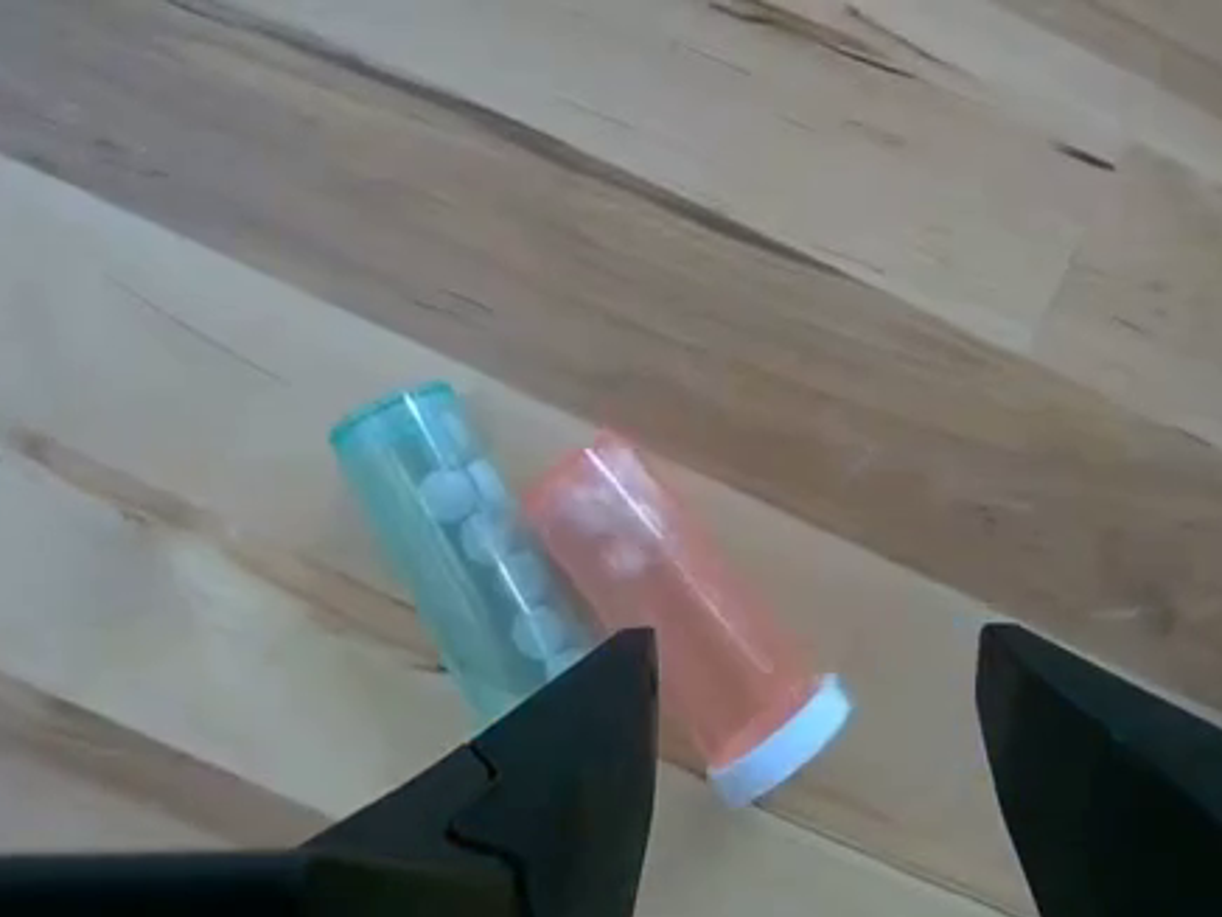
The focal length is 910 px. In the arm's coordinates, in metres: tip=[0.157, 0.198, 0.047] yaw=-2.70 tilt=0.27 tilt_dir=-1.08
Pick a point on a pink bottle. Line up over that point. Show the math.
Pink bottle: pixel (651, 584)
Where the gripper would land: (810, 579)
Offset right in the picture: about -0.029 m
Offset up in the picture: about 0.000 m
Picture right, in the arm's axes = (cos(yaw), sin(yaw)) = (cos(-2.70), sin(-2.70)) = (-0.904, -0.427)
Picture up, in the arm's axes = (-sin(yaw), cos(yaw)) = (0.427, -0.904)
Move = offset right * picture right + offset up * picture up = -0.029 * (-0.904, -0.427) + 0.000 * (0.427, -0.904) = (0.026, 0.012) m
Goal = tip + move = (0.157, 0.198) + (0.026, 0.012) = (0.183, 0.210) m
Length of the move = sqrt(0.026^2 + 0.012^2) = 0.029 m
Lined up before moving (within 0.02 m)? 0.029 >= 0.02, so no
